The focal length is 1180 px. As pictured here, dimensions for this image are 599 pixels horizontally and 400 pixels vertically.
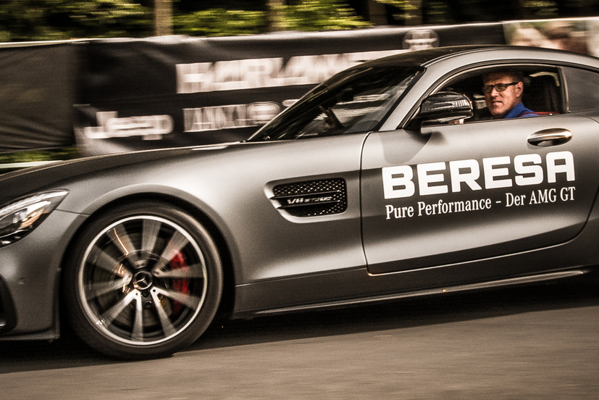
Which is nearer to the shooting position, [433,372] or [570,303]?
[433,372]

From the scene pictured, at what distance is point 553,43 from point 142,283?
24.1 ft

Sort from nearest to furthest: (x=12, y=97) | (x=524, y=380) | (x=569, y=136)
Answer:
(x=524, y=380) → (x=569, y=136) → (x=12, y=97)

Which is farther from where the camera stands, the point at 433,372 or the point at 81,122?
the point at 81,122

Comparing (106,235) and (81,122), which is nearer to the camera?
(106,235)

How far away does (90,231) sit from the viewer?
224 inches

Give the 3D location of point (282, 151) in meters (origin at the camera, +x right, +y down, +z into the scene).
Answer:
(-0.09, -0.25, 6.10)

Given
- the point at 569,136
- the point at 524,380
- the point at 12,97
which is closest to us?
the point at 524,380

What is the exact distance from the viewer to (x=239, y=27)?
1520cm

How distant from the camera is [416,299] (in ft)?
24.0

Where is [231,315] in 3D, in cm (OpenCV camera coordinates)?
(-35, 59, 600)

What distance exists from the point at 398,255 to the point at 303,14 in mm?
10060

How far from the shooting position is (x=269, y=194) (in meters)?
5.98

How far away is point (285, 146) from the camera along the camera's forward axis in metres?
6.14

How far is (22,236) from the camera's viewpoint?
5.59m

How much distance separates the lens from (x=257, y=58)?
10.8m

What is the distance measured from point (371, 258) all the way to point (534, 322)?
103 cm

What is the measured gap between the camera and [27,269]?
554 centimetres

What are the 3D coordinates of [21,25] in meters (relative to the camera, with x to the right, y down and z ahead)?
(-3.60, -2.27, 15.20)

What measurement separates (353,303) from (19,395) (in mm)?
1800

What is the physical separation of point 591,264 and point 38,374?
10.1ft

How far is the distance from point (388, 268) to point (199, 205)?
1042 millimetres

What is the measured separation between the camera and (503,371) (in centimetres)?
544
